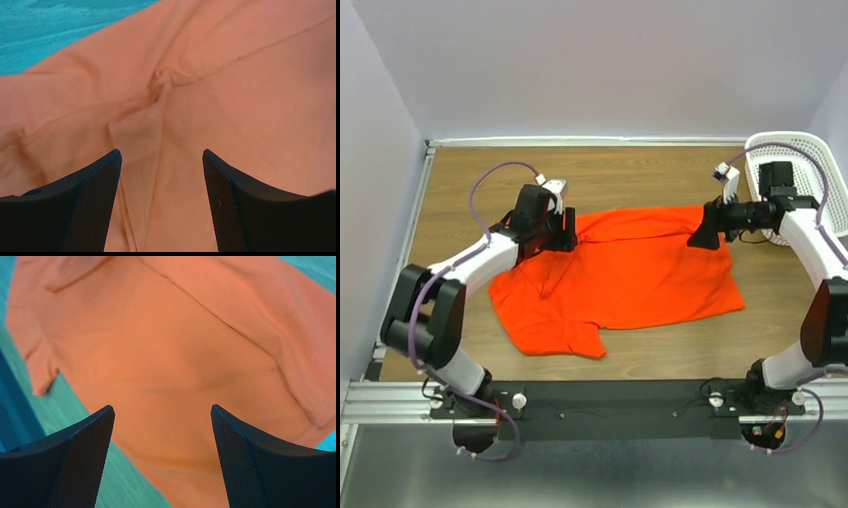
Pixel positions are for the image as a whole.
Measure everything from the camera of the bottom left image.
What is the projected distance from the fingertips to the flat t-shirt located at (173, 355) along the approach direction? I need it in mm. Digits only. 139
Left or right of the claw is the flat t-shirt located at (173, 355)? right
